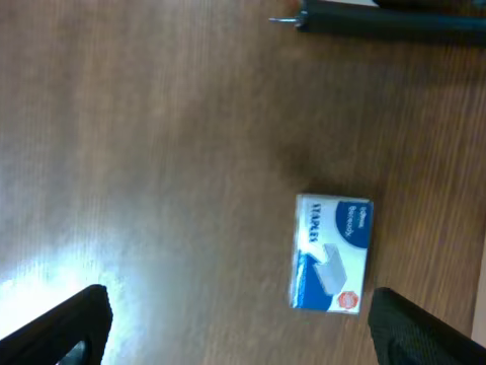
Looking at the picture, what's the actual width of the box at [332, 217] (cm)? Around 3.2 centimetres across.
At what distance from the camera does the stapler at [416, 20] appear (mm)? Depth: 134 millimetres.
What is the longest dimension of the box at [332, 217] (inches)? I'd put the box at [332, 217] at 2.0 inches.
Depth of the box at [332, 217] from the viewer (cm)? Maybe 14.3 centimetres.
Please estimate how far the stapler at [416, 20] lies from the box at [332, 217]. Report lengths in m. Just about 0.088 metres.
